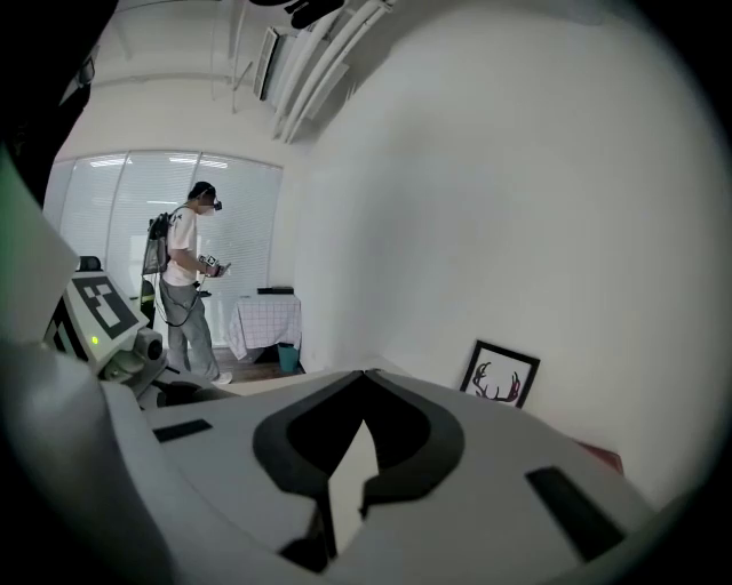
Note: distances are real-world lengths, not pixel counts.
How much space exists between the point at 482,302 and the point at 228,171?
2.69m

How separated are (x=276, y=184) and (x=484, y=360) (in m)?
2.60

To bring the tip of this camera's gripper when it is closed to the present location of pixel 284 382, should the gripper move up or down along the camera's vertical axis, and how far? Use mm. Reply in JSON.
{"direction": "down", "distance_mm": 215}

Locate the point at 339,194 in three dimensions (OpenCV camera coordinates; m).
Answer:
(-0.187, -0.626, 1.051)

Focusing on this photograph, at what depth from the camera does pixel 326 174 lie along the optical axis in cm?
129.0

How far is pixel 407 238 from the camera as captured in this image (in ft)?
1.91

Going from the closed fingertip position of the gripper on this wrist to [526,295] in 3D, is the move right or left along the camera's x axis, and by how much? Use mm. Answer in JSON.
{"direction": "right", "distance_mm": 351}

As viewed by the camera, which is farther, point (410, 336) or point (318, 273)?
point (318, 273)

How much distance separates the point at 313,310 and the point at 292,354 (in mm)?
625

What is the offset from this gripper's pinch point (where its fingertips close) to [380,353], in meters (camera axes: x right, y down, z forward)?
(0.059, 0.210, 0.568)

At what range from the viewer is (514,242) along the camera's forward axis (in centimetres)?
31.4

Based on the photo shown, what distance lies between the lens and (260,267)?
6.335 ft

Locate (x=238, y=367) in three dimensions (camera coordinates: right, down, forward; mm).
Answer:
(-1430, 870, 1555)

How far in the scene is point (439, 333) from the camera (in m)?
0.47

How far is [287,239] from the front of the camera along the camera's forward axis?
2.03 m

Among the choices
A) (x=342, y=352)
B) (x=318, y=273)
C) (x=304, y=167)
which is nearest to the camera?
(x=342, y=352)

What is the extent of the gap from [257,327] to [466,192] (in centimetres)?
178.4

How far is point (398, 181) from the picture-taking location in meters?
0.62

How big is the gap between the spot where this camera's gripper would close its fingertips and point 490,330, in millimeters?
394

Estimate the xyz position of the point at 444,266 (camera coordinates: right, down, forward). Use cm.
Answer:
(22.0, -6.4, 46.6)

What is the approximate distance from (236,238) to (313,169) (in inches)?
47.64

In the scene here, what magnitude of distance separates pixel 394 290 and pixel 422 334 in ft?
0.62

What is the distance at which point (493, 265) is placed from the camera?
35.6 centimetres

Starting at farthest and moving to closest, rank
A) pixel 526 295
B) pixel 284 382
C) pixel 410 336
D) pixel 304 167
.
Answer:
pixel 304 167, pixel 410 336, pixel 284 382, pixel 526 295

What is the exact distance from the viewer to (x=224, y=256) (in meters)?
1.68

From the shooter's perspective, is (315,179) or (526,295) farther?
(315,179)

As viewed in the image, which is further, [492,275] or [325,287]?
[325,287]
